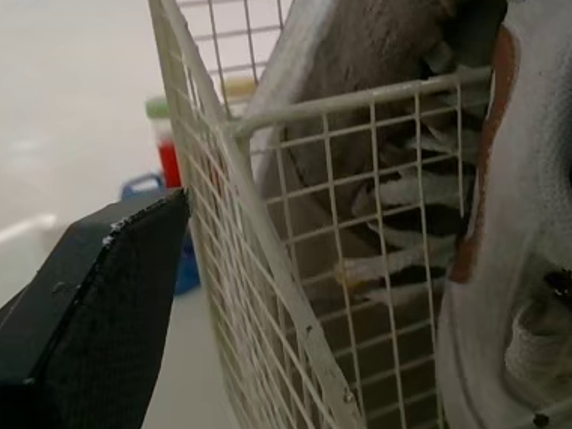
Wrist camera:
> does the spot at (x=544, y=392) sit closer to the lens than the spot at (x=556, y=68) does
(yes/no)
No
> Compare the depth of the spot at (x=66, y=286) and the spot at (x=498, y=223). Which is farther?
The spot at (x=498, y=223)
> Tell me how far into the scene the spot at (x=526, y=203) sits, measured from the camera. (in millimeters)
95 millimeters
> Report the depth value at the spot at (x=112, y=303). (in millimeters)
74 millimeters
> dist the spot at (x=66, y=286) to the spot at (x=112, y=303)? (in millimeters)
6 millimeters
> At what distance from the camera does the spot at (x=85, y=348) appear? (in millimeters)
68 millimeters
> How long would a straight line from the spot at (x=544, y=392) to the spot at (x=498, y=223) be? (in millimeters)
36 millimeters
